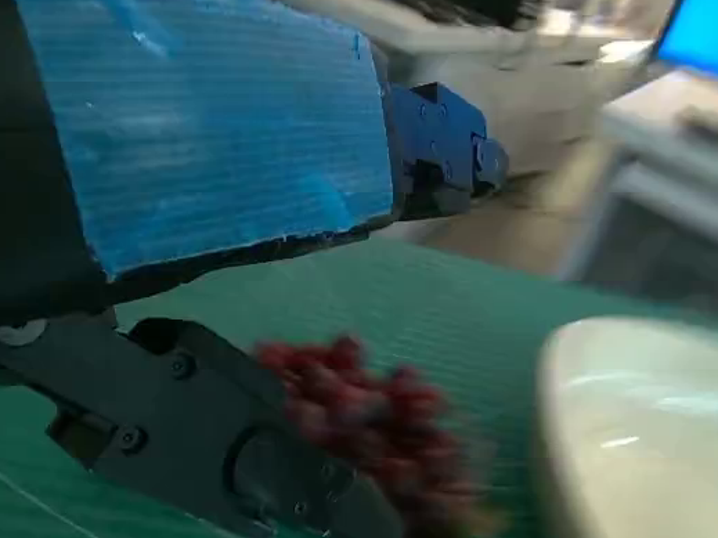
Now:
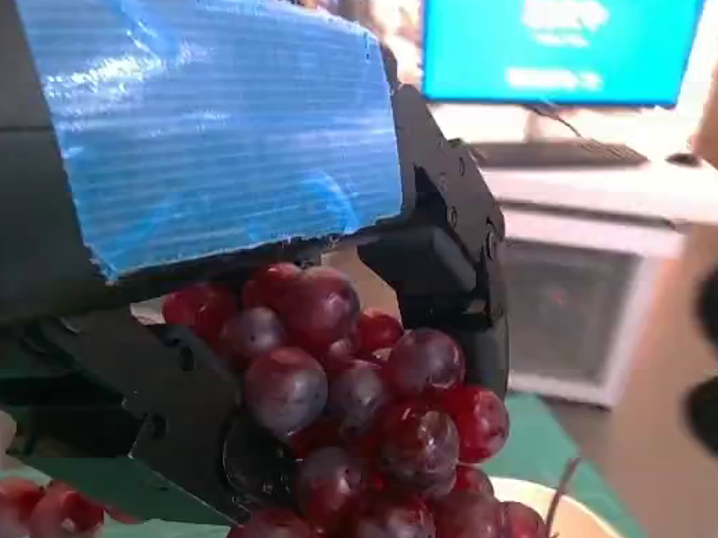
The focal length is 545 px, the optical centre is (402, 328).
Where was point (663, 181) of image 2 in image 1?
out of view
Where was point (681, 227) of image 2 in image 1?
out of view
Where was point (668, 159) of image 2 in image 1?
out of view
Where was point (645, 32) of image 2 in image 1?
out of view
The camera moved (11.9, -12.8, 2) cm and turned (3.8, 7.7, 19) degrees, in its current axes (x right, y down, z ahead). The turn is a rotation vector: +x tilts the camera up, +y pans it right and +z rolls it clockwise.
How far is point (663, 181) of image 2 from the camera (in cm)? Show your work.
Match in image 1: out of view, so can't triangulate
Depth by eye ~ 128.8 cm
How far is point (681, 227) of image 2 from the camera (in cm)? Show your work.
Match in image 1: out of view, so can't triangulate
Depth by eye ~ 122.1 cm
